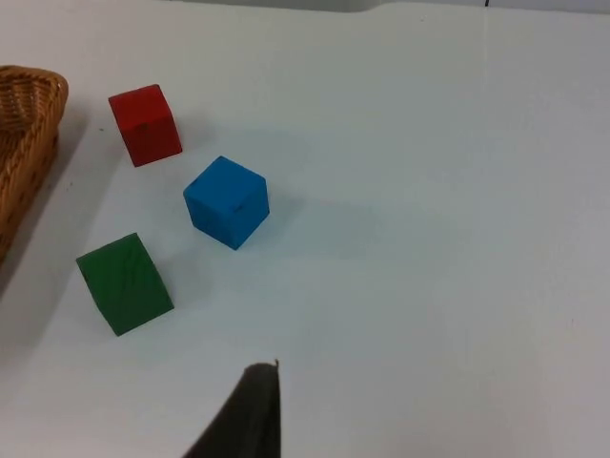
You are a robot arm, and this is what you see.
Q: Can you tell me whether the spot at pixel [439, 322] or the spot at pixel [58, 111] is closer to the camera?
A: The spot at pixel [439, 322].
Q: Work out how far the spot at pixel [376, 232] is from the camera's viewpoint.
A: 51.1 centimetres.
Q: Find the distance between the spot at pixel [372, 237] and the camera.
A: 50.7 centimetres.
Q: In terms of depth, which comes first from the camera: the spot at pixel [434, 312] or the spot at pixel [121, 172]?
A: The spot at pixel [434, 312].
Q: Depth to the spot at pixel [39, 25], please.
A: 70.4 centimetres.
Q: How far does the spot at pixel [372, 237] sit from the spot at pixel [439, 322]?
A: 9.6 centimetres.
